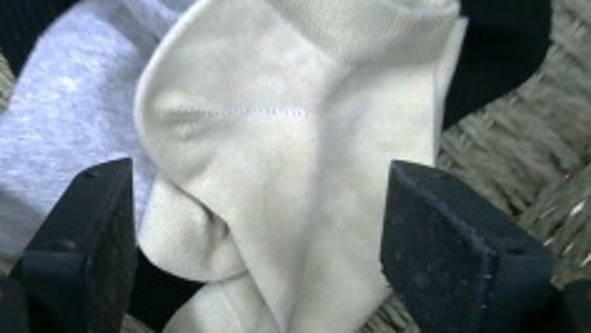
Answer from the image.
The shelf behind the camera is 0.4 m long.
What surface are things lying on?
They are lying on a coarse, woven surface that looks like wicker.
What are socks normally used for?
They are worn on the feet for warmth and comfort.
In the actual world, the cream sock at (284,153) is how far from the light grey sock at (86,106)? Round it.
6 cm
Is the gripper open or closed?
It's open.
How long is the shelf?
0.4 m
